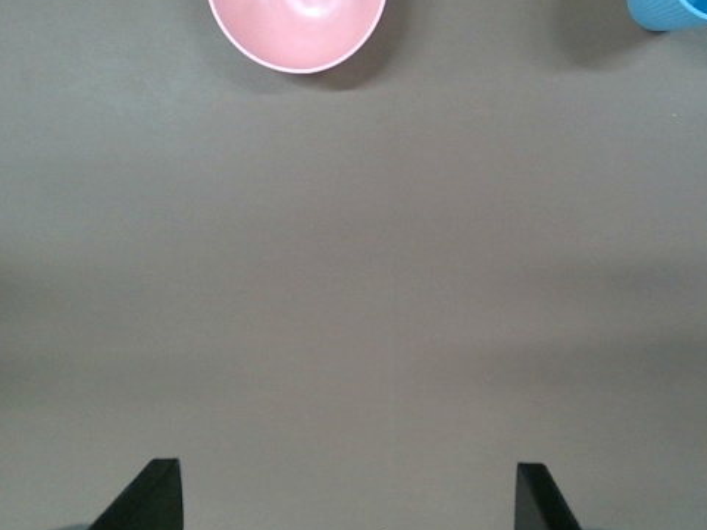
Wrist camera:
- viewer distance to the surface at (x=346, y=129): 49 cm
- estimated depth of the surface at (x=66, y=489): 60 cm
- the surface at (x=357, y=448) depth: 55 cm
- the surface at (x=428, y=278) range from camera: 51 cm
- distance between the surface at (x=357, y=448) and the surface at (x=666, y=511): 31 cm
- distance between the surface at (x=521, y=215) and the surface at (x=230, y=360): 30 cm
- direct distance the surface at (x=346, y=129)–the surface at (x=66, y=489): 46 cm
